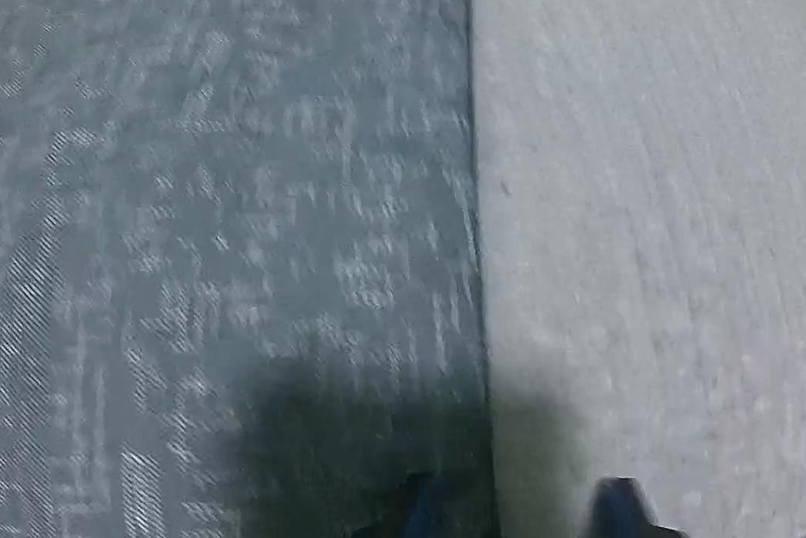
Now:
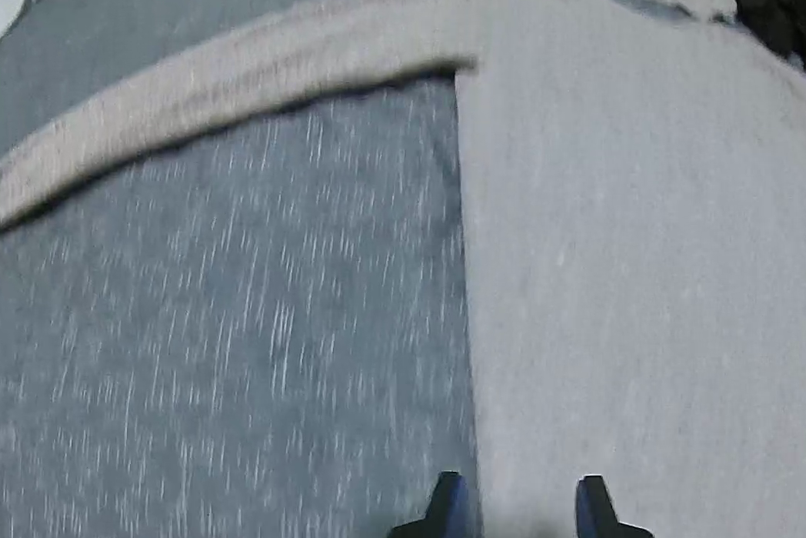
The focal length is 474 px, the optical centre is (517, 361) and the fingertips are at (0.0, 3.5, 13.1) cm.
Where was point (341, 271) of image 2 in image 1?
[302, 0]
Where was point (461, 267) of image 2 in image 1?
[459, 8]
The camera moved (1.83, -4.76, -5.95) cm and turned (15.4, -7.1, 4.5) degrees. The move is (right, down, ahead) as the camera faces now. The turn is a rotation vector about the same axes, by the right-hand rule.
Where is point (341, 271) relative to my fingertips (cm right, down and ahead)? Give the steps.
In image 1: (302, 0)
Lens distortion: too large to triangulate
Depth ≈ 23.2 cm
Right of the camera ≈ -9.2 cm
Down from the camera ≈ -4.7 cm
From the fingertips = (right, down, depth) - fingertips = (-9.2, -4.7, 23.2) - (0.0, 3.5, 13.1) = (-9.2, -8.2, 10.1) cm
Would the fingertips close on that exact spot? no
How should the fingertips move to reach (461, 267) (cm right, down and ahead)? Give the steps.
In image 1: (459, 8)
Lens distortion: too large to triangulate
Depth ≈ 25.0 cm
Right of the camera = (x - centre x) × depth / focal length = (461 - 517) × 25.0 / 474 = -3.0 cm
Down from the camera = (y - centre y) × depth / focal length = (267 - 361) × 25.0 / 474 = -5.0 cm
From the fingertips = (right, down, depth) - fingertips = (-3.0, -5.0, 25.0) - (0.0, 3.5, 13.1) = (-3.0, -8.5, 11.9) cm
Would the fingertips close on that exact spot? no
